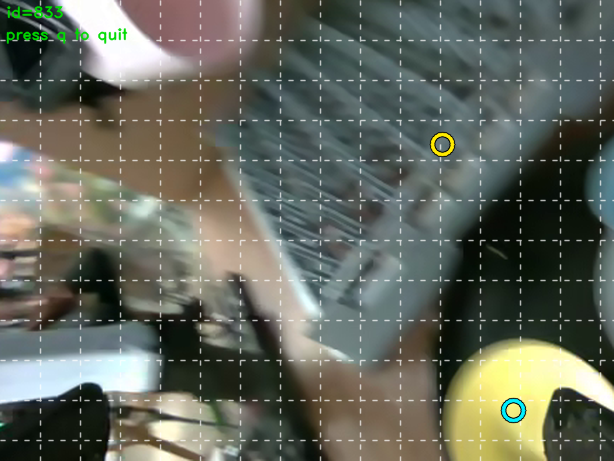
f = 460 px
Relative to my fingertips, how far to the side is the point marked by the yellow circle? 3.7 inches right
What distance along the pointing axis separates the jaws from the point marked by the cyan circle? about 7.7 inches
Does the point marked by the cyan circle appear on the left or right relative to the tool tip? right
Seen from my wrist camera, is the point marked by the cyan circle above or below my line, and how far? 7.6 inches down
